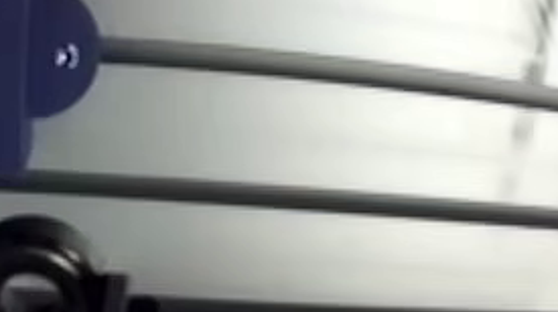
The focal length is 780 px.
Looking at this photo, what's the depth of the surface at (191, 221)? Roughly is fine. 29 centimeters
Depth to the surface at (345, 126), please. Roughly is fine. 28 centimeters
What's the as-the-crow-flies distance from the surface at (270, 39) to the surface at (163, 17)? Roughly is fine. 4 centimeters
